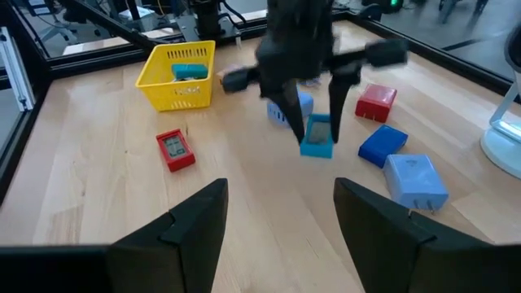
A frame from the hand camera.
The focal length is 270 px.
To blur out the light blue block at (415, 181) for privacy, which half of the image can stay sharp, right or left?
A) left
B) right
A) left
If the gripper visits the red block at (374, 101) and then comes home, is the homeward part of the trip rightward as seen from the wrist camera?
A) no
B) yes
A) no
